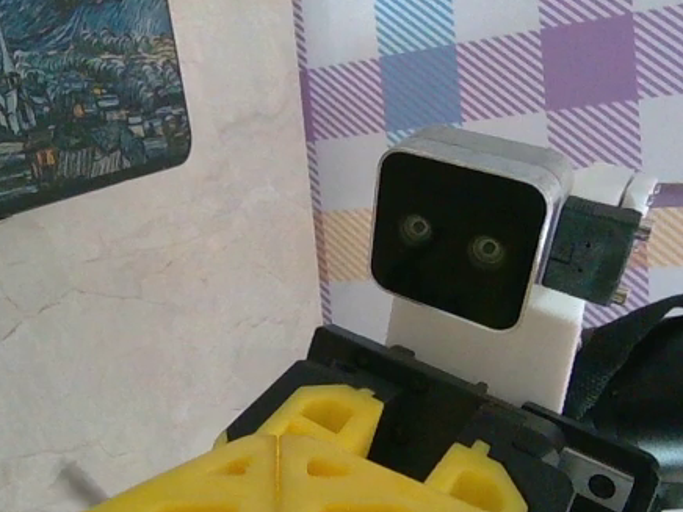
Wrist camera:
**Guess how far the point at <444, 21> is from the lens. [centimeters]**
70.0 centimeters

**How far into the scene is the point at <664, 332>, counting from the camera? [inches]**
8.9 inches

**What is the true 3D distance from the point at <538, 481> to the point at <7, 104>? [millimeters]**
171 millimeters

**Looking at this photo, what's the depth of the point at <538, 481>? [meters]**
0.135 meters

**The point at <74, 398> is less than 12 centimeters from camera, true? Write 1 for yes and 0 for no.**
0

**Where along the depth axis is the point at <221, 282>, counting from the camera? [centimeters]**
47.7 centimeters

